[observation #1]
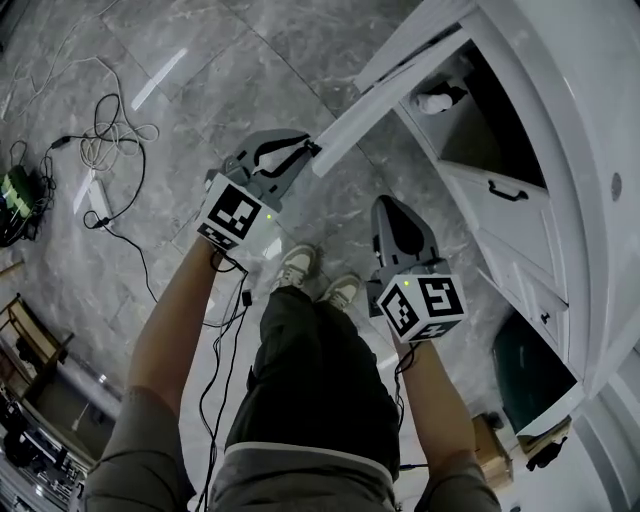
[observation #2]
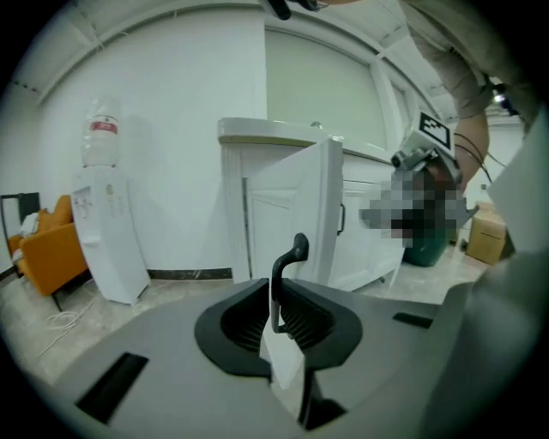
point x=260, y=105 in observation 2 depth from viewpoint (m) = 0.702
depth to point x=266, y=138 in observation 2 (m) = 0.296
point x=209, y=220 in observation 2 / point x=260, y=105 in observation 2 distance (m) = 0.841
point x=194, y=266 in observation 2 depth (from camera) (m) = 0.821
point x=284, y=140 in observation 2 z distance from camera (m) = 0.310
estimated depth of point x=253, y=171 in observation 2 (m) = 0.338
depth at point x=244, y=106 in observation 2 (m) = 0.681
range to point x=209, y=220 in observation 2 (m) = 0.792
